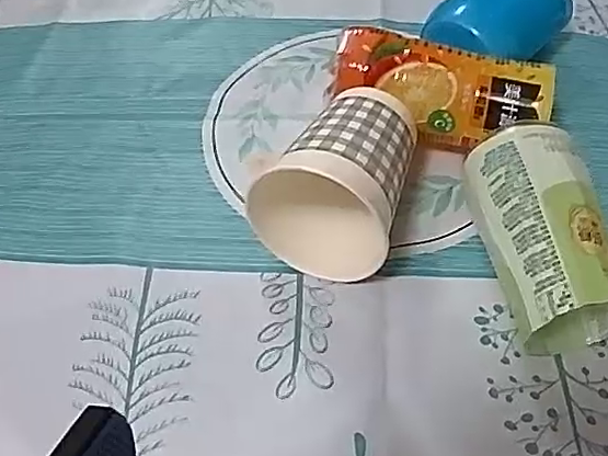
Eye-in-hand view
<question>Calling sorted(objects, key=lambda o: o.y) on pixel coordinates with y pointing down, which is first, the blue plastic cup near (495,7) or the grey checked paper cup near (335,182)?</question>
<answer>The blue plastic cup.</answer>
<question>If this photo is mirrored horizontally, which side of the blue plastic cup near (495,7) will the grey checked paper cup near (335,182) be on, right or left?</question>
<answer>Right.</answer>
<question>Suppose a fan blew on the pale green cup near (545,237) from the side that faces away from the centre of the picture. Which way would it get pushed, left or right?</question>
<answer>Left.</answer>
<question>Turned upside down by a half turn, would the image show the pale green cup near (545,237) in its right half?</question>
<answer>No.</answer>
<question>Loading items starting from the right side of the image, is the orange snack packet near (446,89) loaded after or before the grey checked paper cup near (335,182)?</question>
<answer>Before.</answer>
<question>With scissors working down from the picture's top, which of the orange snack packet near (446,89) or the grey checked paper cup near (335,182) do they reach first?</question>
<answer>The orange snack packet.</answer>
